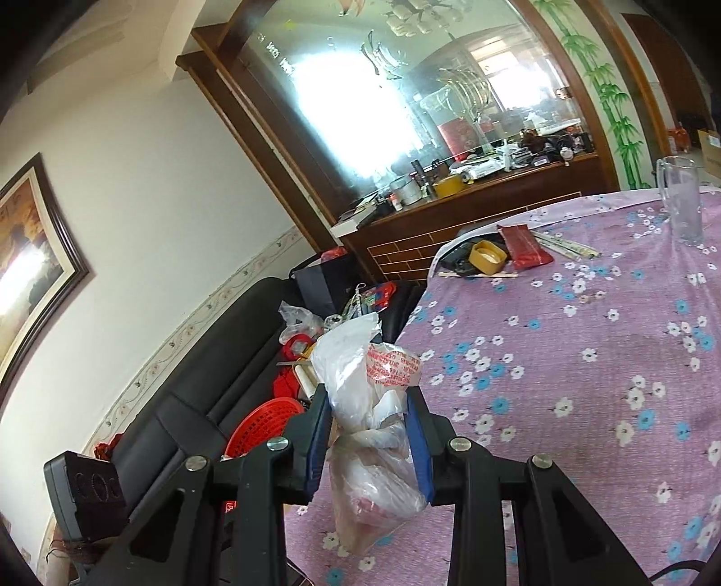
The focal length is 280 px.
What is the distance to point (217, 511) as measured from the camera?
0.055 metres

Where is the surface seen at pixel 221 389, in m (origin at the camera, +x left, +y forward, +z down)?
(0.650, 1.116, 0.321)

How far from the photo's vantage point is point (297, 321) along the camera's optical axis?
1.250 m

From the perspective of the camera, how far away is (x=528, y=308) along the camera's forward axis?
0.387 m

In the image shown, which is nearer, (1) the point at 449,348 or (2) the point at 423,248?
(1) the point at 449,348

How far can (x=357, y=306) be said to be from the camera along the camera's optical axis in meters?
1.263

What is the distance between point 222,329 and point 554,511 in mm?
1410

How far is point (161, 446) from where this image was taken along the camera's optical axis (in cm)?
87.7

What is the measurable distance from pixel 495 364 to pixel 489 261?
0.768ft

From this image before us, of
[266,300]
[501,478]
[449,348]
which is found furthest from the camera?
[266,300]

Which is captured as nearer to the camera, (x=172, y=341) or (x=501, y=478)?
(x=501, y=478)

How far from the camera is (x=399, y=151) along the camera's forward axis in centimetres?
114.0

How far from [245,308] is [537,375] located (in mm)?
1324

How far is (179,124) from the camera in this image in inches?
41.95

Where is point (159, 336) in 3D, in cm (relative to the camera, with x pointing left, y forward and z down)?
(105.9, 114.1, 9.4)

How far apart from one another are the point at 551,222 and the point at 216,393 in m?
1.374

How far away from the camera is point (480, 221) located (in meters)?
0.829

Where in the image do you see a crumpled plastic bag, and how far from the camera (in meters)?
(370, 406), 0.106 meters
